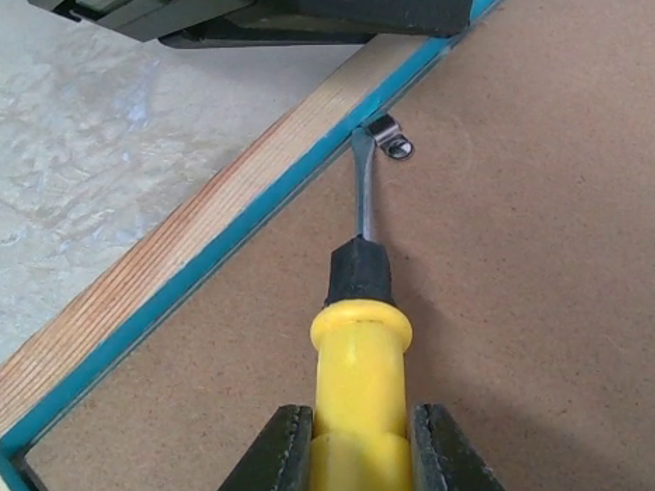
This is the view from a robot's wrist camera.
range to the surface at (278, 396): 12.8 cm
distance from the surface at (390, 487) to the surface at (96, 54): 19.6 cm
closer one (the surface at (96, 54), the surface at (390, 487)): the surface at (390, 487)
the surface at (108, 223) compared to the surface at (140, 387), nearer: the surface at (140, 387)
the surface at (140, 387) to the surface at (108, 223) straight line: 5.5 cm
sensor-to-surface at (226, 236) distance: 15.0 cm
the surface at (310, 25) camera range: 11.9 cm
